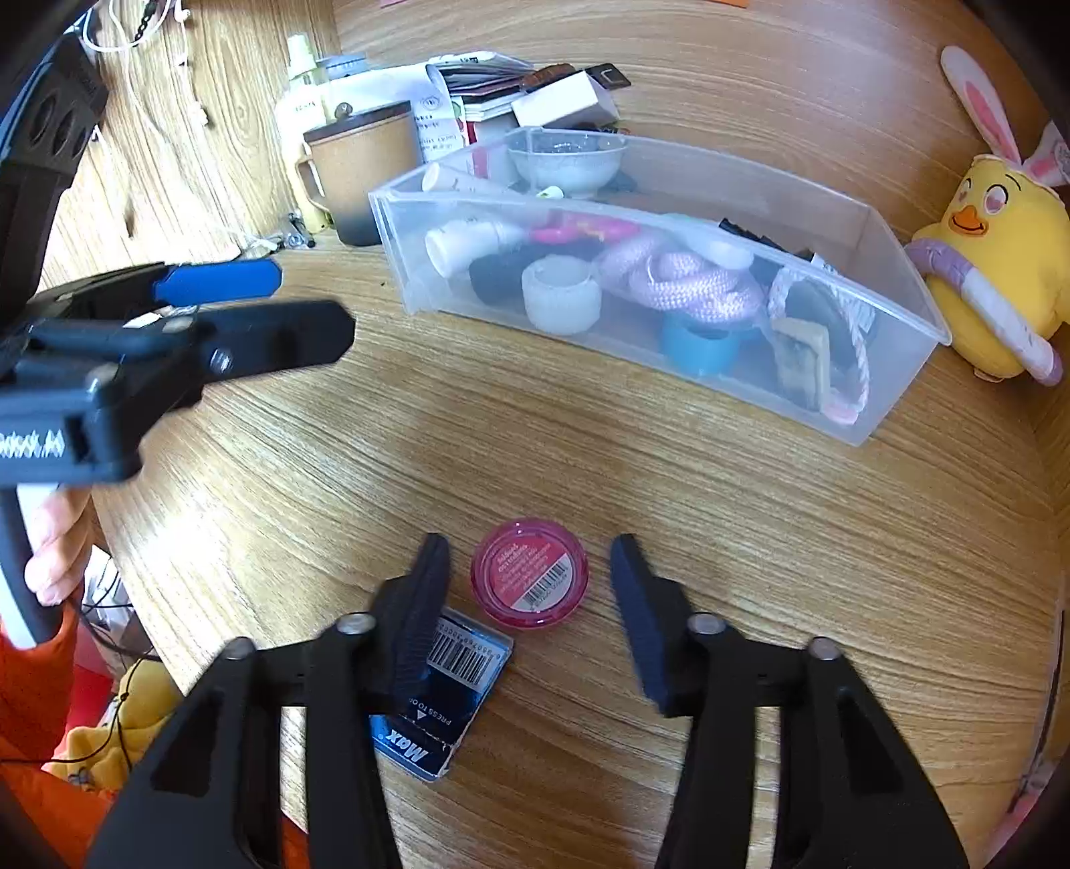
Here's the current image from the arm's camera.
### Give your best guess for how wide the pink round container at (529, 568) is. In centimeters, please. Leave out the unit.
3.5

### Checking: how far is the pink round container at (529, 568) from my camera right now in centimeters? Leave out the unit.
12.1

